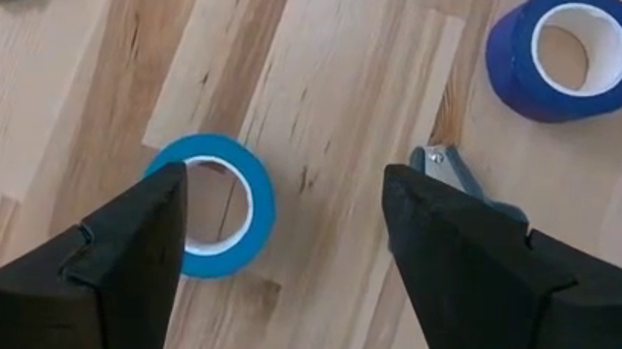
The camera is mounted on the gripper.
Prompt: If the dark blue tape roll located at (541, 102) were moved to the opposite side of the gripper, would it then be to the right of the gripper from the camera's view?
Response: no

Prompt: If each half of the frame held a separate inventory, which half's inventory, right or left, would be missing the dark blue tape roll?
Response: left

